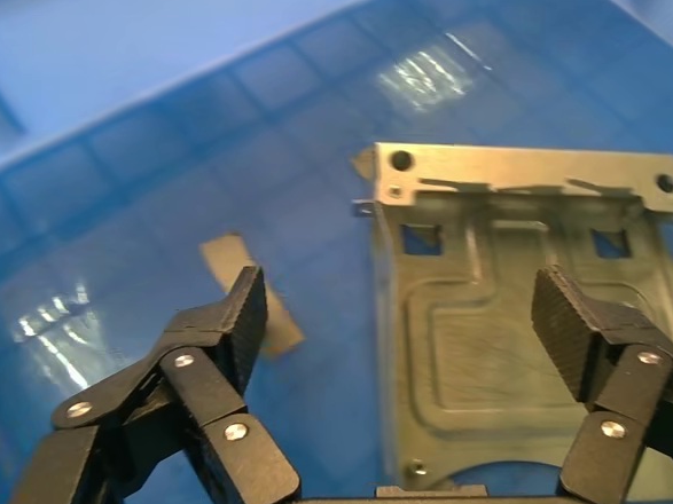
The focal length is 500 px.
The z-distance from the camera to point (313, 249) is 24 cm.
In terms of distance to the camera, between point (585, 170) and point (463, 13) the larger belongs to point (463, 13).
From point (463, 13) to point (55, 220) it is 26 cm.
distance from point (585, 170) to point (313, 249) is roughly 13 cm
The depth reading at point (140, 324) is 22 cm.
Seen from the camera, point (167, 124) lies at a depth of 27 cm.
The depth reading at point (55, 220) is 24 cm.
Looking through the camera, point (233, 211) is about 25 cm away.
